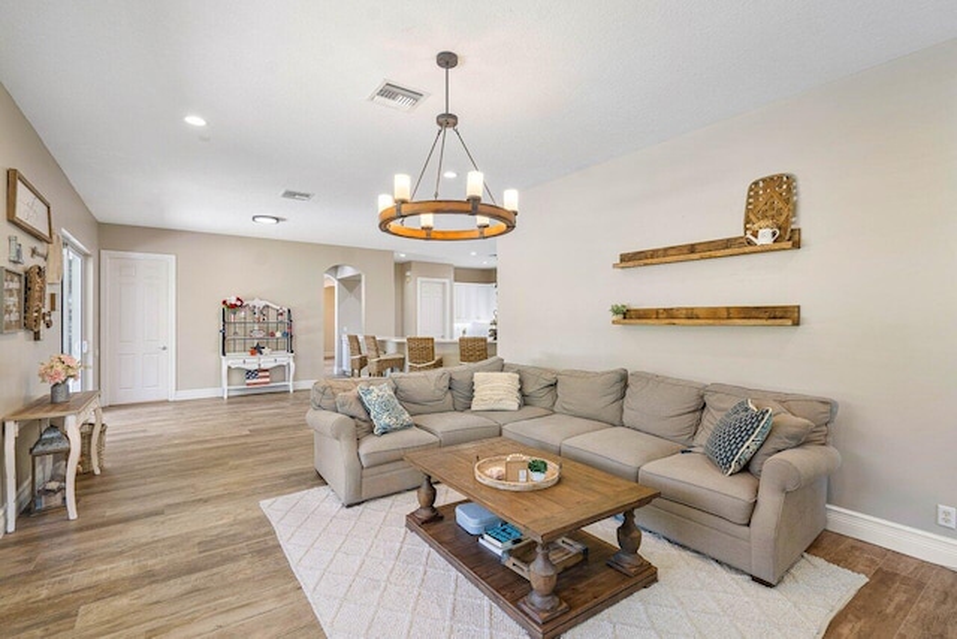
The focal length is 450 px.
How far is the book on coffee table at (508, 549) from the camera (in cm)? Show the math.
Edges: (478, 541), (533, 543)
True size ≈ 28.2 cm
Size in the image = √((533 - 478)² + (543 - 541)²) = 55 px
Distance = focal length · true size / size in the image = 450 · 28.2 / 55 = 230.7 cm
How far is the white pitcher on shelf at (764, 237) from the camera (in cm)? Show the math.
Edges: (744, 237), (780, 234)
True size ≈ 24.7 cm
Size in the image = √((780 - 744)² + (237 - 234)²) = 36 px
Distance = focal length · true size / size in the image = 450 · 24.7 / 36 = 308.8 cm
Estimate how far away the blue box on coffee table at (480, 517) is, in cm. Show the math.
Edges: (456, 505), (491, 528)
True size ≈ 23.4 cm
Size in the image = √((491 - 456)² + (528 - 505)²) = 42 px
Distance = focal length · true size / size in the image = 450 · 23.4 / 42 = 250.7 cm
